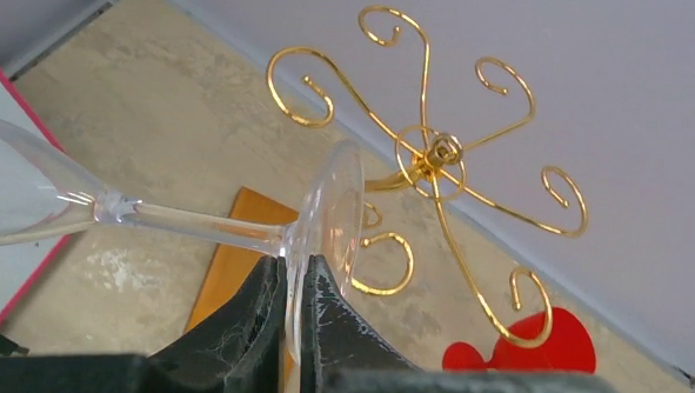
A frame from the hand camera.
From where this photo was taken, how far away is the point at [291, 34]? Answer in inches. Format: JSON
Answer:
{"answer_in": 26.9}
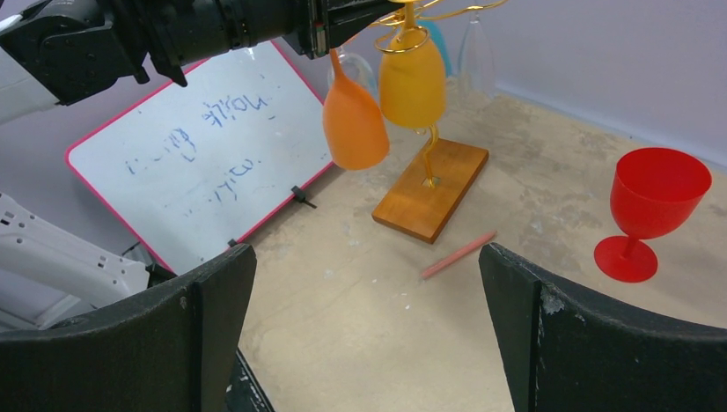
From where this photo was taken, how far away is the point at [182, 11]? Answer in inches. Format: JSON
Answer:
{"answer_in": 11.1}
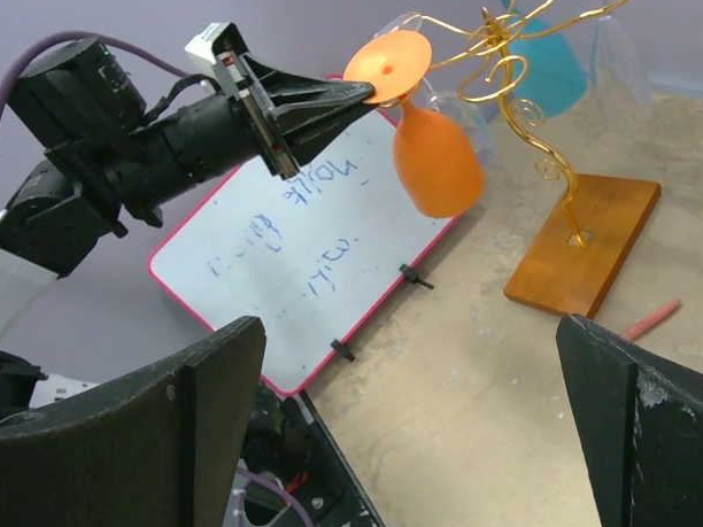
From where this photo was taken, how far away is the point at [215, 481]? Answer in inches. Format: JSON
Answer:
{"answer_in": 4.6}
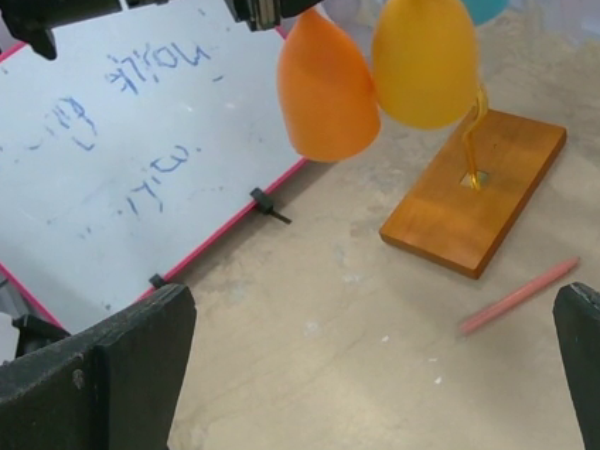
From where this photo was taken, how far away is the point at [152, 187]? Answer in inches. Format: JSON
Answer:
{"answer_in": 28.6}
